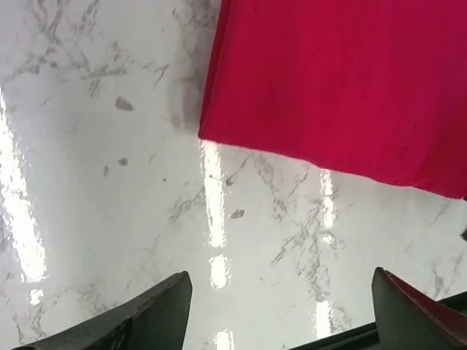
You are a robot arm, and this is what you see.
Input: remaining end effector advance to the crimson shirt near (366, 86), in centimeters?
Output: 16.8 centimeters.
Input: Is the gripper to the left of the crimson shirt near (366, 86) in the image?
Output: Yes.
